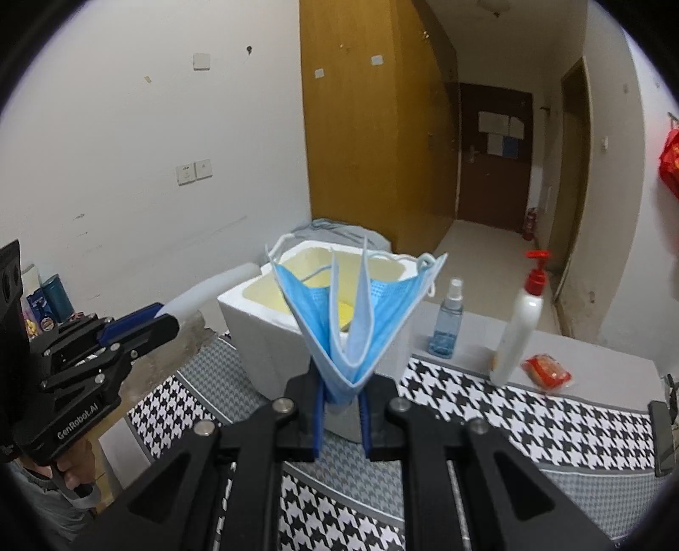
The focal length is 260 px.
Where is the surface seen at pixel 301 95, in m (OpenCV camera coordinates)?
(-0.234, -1.161, 1.230)

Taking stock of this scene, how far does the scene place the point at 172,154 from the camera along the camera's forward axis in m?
0.775

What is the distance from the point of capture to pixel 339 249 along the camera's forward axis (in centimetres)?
34.6

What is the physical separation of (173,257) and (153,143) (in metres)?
0.489

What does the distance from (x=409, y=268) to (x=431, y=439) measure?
24.3 cm

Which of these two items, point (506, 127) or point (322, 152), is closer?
point (322, 152)

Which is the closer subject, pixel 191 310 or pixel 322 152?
pixel 191 310

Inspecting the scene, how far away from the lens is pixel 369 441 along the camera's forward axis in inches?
2.70

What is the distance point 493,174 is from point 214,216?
11.306ft

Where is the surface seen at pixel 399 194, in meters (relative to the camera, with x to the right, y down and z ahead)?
(0.323, -0.510, 1.325)

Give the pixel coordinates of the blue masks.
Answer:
[362, 328]

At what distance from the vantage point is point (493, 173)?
285.0 centimetres

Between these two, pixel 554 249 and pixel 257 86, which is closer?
pixel 257 86

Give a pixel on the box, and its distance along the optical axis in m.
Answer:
(263, 335), 0.234 m

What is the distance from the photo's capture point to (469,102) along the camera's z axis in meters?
2.510

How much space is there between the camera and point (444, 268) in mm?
2211

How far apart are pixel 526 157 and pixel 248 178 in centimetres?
341.9

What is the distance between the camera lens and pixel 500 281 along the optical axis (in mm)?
1976

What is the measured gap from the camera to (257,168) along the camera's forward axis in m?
1.175
